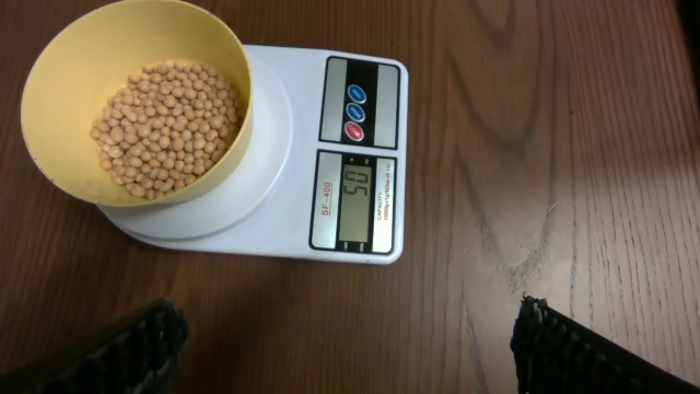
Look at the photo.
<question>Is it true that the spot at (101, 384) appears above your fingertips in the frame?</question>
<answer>no</answer>
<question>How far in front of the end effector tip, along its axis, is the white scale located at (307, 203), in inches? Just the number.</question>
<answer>5.5</answer>
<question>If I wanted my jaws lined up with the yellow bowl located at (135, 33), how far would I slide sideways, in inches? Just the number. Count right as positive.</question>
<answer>-5.1</answer>
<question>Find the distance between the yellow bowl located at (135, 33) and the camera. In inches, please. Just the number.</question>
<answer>8.3</answer>
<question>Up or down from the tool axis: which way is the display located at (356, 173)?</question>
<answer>down</answer>
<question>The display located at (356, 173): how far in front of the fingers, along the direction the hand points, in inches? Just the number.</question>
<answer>6.1</answer>
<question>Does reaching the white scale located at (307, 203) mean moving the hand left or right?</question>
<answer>left</answer>
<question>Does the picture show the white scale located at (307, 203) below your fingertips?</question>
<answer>no</answer>
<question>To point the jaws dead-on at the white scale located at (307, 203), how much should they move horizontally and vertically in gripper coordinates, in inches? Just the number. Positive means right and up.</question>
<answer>(-1.1, -1.4)</answer>
